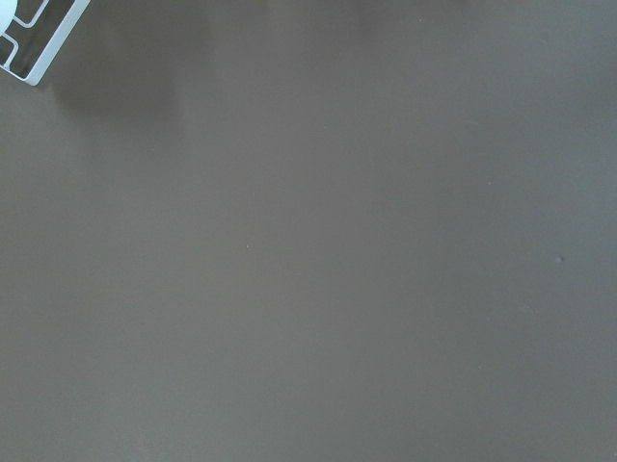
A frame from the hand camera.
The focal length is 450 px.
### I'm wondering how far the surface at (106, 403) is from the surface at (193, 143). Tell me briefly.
~23.8 cm

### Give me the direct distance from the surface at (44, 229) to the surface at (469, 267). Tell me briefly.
Around 36.9 cm.

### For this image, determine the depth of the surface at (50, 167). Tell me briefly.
Roughly 39.5 cm.

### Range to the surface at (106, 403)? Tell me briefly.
Depth: 38.8 cm.

